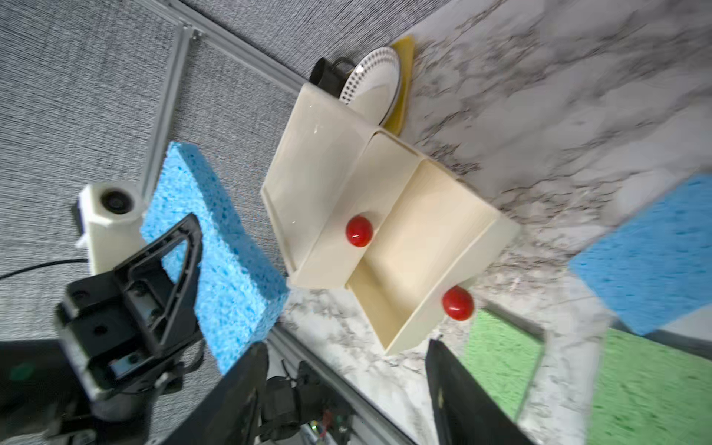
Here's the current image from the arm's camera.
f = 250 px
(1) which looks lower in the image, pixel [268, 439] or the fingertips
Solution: pixel [268, 439]
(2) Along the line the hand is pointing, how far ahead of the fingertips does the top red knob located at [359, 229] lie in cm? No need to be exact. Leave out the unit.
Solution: 16
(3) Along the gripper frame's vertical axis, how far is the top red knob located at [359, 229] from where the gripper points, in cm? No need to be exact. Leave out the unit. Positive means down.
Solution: 4
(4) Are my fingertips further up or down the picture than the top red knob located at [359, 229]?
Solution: down
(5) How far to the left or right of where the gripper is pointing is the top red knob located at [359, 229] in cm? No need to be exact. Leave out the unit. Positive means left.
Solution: -1
